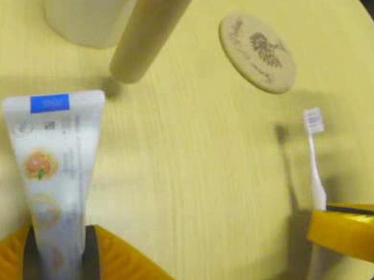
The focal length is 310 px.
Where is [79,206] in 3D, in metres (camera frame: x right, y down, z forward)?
(-0.038, 0.029, 0.107)

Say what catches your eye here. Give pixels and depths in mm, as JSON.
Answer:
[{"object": "toothpaste", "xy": [55, 167], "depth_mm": 100}]

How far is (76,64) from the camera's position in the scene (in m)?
0.197

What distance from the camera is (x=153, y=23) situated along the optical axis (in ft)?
0.440

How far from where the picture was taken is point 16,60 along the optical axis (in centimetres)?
17.5

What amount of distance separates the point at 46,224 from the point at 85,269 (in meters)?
0.026

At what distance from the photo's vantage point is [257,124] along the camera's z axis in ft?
0.859

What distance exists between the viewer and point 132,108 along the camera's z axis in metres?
0.209

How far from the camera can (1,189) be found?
0.477 ft

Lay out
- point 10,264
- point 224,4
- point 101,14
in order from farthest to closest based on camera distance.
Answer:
point 224,4 > point 101,14 > point 10,264

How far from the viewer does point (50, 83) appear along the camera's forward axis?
0.597 ft

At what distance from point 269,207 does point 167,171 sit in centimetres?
9.9

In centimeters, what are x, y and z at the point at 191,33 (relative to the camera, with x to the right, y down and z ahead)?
(0.9, -10.7, 26.4)

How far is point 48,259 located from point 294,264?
22.0 centimetres

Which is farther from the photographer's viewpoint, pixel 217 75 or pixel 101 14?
pixel 217 75

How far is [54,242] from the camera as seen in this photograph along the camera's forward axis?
4.12 inches

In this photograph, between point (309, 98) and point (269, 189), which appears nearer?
point (269, 189)

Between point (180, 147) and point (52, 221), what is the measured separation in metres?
0.125
